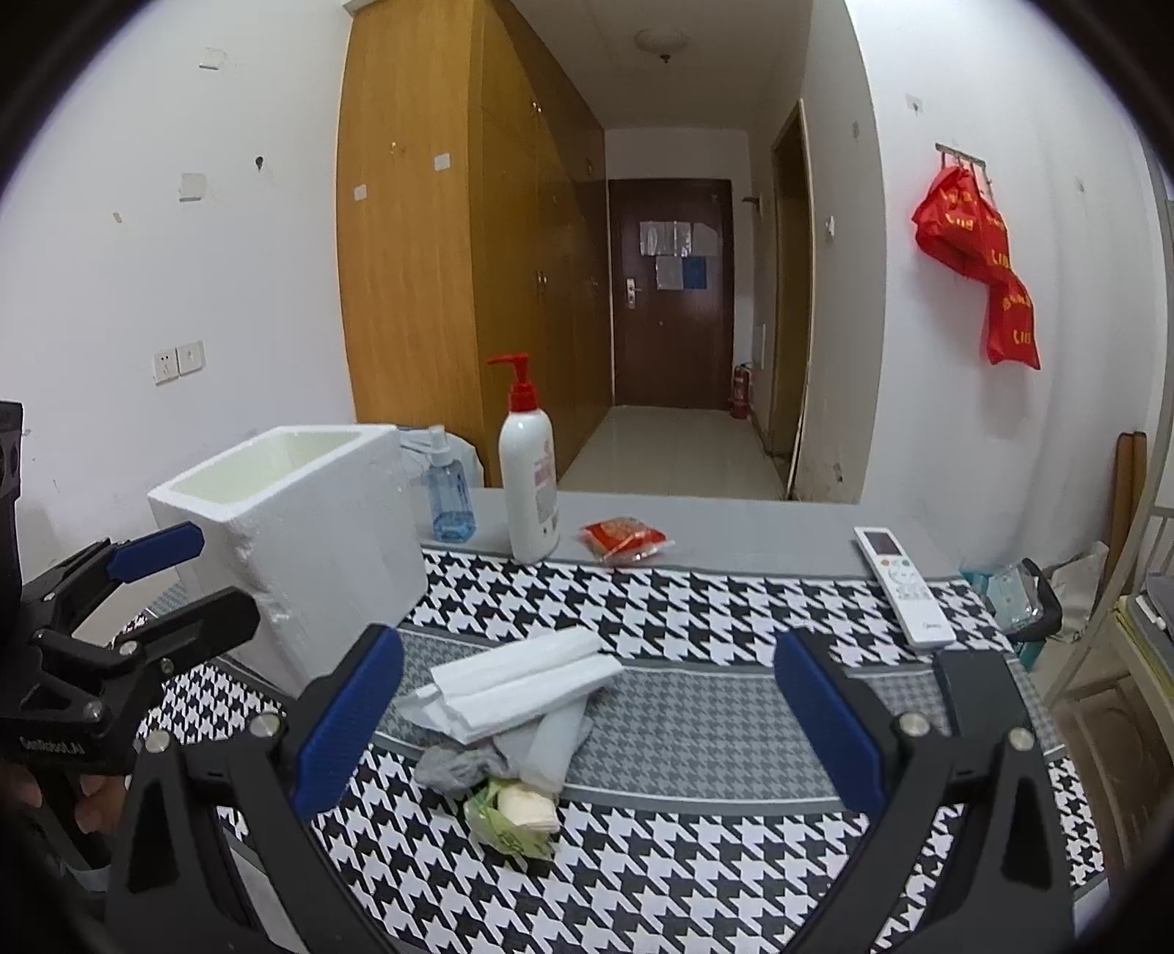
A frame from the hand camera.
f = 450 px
1. From the white foam box at pixel (309, 529), how far is the green tissue packet at pixel (514, 812)? Answer in inches. Roughly is fine.
8 inches
2. The white remote is how far from the camera? Answer in inches. Roughly is fine.
13 inches
3. hey which is further back, the red snack packet at pixel (624, 540) or the grey sock
the red snack packet
4. How far is it from the white remote at pixel (907, 588) over to the red snack packet at pixel (624, 540)? Answer in inches. Roughly is fine.
11 inches
5. Estimate depth: the blue spray bottle. Answer in inches. Roughly is fine.
18 inches
